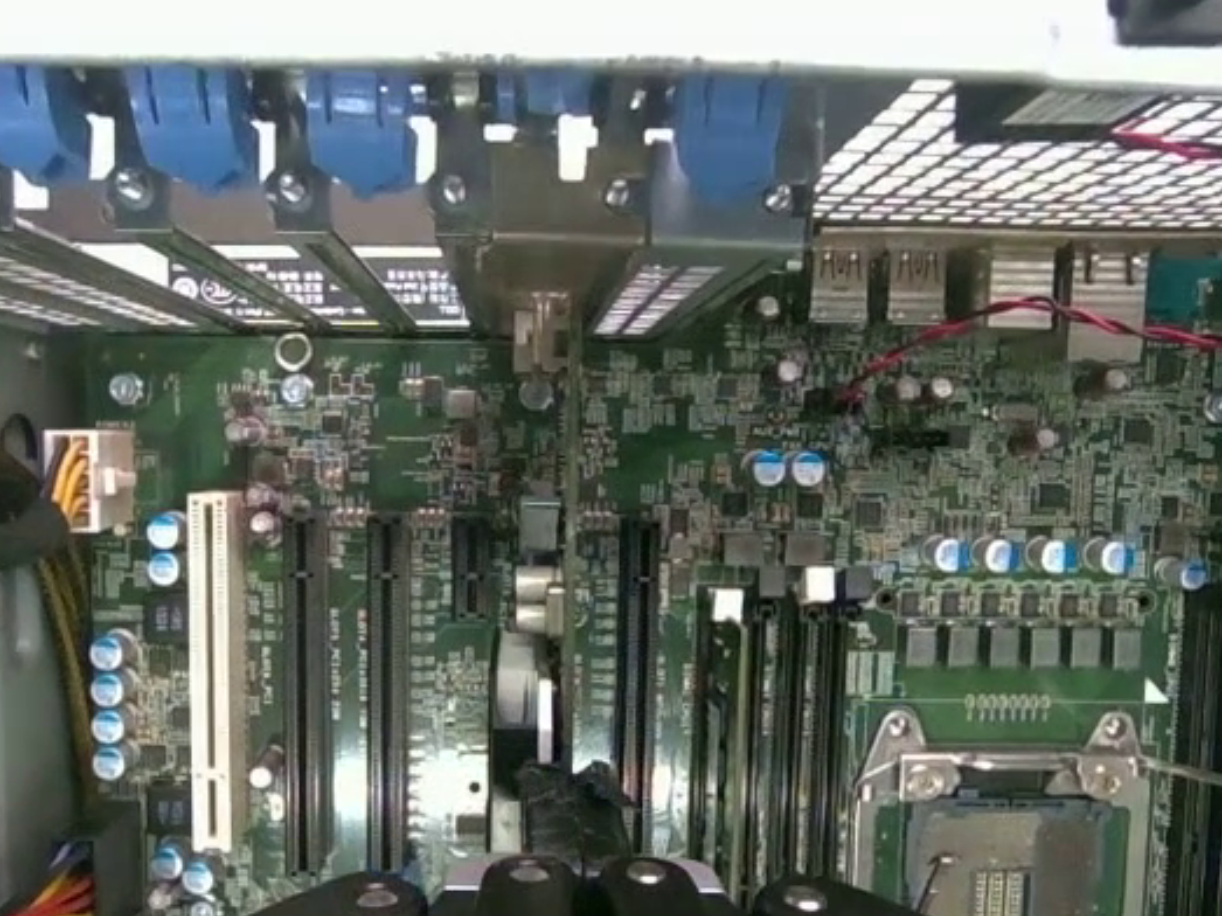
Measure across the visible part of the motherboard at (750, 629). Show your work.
True span ≈ 27.4 cm
Edges: (94, 597), (1184, 651)
Apparent span = sqrt((1184 - 94)^2 + (651 - 597)^2) = 1091 px
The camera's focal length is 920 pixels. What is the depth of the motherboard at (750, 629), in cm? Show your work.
Depth = focal length * true span / apparent span = 920 * 27.4 / 1091 = 23.1 cm
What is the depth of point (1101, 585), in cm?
22.9
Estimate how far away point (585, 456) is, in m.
0.226
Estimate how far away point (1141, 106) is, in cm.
8.4
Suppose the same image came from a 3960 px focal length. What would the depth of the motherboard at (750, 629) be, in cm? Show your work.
Depth = focal length * true span / apparent span = 3960 * 27.4 / 1091 = 99.5 cm
